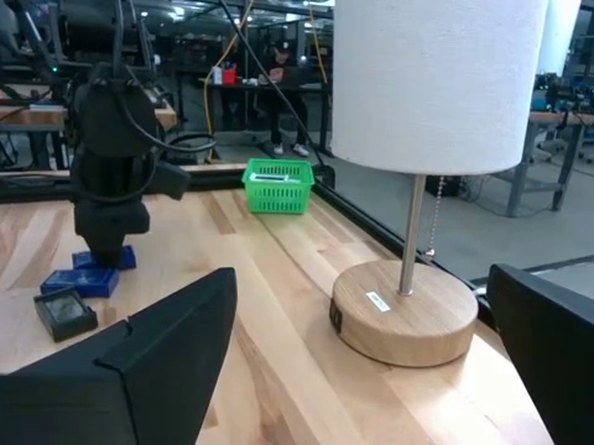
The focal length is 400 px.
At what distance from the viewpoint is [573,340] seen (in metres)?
0.070

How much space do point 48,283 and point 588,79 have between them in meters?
3.899

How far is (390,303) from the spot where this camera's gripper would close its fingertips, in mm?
273

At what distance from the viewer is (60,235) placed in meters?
0.558

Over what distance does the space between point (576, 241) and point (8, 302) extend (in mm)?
3261

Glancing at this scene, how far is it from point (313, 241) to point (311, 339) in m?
0.214

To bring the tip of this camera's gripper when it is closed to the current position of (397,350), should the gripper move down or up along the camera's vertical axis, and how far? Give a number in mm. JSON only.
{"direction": "down", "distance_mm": 89}

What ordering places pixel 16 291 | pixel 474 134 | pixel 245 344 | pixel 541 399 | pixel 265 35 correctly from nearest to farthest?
pixel 541 399, pixel 474 134, pixel 245 344, pixel 16 291, pixel 265 35

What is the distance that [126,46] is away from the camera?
390 mm

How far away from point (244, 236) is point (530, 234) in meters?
2.880

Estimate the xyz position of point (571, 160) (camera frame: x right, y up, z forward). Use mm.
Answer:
(2278, 519, 3130)

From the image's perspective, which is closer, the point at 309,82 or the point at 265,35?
the point at 265,35

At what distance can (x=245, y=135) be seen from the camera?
16.546 feet

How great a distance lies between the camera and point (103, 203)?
1.317 feet

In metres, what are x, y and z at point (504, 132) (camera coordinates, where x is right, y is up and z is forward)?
(0.143, 0.062, 0.265)

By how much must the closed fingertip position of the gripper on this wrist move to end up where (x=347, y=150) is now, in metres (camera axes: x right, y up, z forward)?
(0.018, 0.072, 0.190)

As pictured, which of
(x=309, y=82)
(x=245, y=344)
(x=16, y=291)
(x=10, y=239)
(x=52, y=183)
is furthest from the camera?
(x=309, y=82)

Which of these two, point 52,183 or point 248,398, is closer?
point 248,398

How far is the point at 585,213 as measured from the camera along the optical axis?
3.277 meters

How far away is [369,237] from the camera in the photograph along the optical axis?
0.588m

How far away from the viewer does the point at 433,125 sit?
256 mm

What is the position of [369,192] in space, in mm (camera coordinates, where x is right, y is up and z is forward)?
(658, 271, 3572)

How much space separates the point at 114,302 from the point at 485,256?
2.499m

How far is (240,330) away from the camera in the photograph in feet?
1.249

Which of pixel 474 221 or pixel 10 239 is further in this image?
pixel 474 221

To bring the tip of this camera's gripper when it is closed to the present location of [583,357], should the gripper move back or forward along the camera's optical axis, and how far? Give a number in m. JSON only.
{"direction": "back", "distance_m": 0.040}

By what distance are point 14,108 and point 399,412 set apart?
66.70 inches
